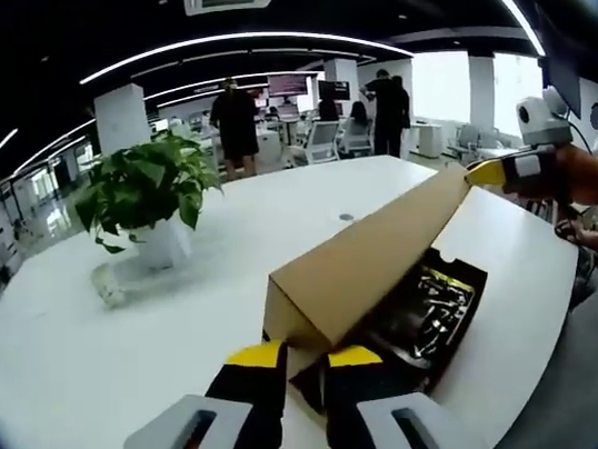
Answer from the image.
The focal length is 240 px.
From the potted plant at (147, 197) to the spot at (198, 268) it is 0.20 metres.
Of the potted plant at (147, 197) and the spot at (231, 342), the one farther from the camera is the potted plant at (147, 197).
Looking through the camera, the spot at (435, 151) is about 4.17 metres away.
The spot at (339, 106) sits 3.90 metres from the camera.
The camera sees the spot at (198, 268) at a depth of 0.49 metres.
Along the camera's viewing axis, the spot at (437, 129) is 4.00 metres out.
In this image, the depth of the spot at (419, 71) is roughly 4.35 metres.
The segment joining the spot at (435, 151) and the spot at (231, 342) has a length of 5.14 metres.
